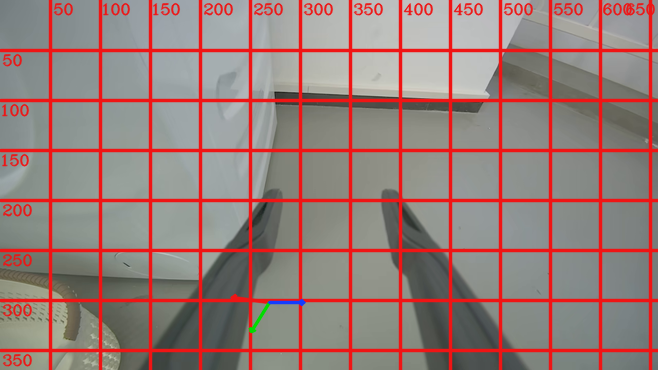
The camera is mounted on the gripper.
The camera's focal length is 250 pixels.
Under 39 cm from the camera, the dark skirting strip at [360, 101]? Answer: no
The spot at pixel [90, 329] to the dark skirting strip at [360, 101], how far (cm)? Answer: 81.6 cm
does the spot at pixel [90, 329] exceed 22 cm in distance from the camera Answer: yes
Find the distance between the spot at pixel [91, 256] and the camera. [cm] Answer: 34.7 cm
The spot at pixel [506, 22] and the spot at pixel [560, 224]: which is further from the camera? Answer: the spot at pixel [506, 22]
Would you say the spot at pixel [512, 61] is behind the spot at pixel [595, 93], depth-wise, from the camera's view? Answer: yes
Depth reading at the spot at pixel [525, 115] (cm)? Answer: 88.2 cm
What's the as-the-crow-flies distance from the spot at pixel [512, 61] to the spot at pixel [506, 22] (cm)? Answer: 51.6 cm
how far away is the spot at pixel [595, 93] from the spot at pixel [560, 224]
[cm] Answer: 74.8 cm
